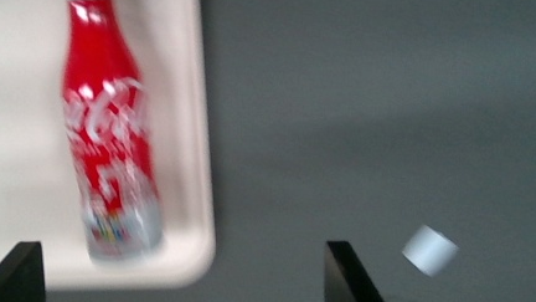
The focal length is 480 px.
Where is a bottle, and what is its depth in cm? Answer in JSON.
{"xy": [106, 107], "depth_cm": 29.9}
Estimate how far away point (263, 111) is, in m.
0.327
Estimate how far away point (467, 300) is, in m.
0.350
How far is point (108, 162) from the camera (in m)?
0.307
